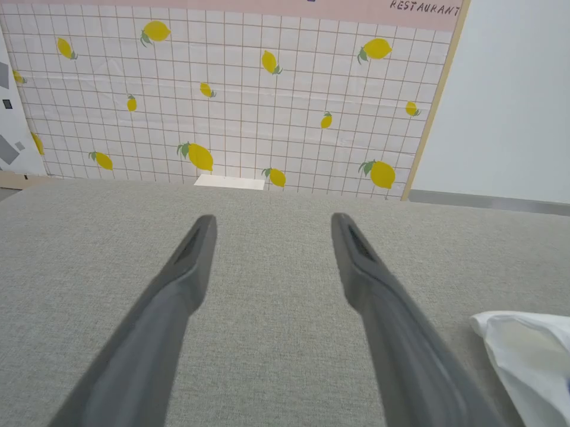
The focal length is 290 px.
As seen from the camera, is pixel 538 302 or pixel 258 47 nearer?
pixel 538 302

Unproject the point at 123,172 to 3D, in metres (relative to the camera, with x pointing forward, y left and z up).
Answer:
(0.991, 0.578, 0.148)

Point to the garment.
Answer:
[548,350]

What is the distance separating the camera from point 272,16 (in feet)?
2.42

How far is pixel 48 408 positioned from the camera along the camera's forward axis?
17.2 centimetres

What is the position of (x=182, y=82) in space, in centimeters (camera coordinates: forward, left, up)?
(82.3, 30.3, 39.0)

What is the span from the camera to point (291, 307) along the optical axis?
0.854ft

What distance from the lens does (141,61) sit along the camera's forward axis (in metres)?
0.79

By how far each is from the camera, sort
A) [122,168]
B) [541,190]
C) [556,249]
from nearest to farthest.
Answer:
[556,249] → [122,168] → [541,190]

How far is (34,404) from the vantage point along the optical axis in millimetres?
173

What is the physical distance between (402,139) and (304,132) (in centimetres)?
29.8

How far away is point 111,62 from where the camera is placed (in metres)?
0.79

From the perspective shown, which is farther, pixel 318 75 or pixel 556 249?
pixel 318 75

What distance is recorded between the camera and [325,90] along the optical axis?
0.83 metres

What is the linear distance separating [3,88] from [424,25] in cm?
126.9

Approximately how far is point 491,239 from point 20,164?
1.40 metres

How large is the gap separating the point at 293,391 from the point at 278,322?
55 mm

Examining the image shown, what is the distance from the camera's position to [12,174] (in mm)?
1004
